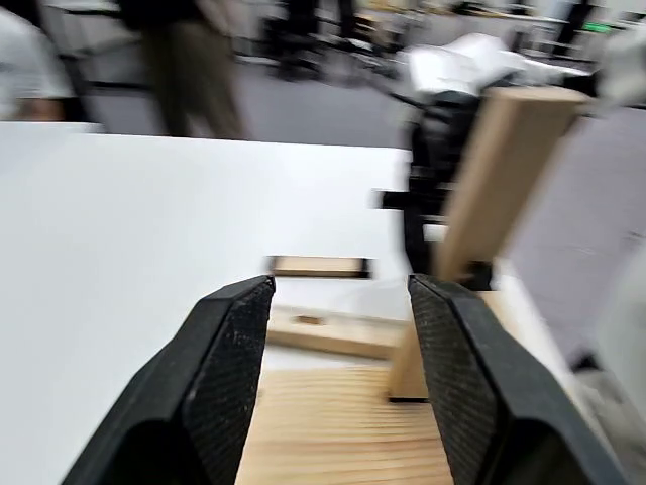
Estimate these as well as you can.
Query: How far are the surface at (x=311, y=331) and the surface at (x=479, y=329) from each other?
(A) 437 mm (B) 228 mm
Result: B
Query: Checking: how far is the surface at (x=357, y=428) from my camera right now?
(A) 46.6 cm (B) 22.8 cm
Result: B
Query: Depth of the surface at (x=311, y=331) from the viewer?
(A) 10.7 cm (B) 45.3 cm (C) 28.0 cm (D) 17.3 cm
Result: C
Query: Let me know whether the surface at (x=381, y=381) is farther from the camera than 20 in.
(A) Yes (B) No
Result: B
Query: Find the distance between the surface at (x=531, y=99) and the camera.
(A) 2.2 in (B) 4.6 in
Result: B
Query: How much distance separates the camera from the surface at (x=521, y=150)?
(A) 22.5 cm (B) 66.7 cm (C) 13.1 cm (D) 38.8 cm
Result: C
